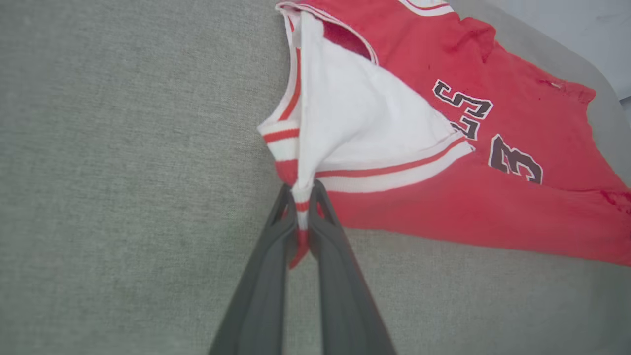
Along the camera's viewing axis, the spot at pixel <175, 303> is 14 cm out.
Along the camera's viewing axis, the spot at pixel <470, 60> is 26 cm out.
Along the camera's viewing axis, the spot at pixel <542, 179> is 25 cm out.
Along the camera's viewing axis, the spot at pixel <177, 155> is 15 cm out.
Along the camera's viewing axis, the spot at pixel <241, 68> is 18 cm out.
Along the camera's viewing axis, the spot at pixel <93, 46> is 16 cm out.
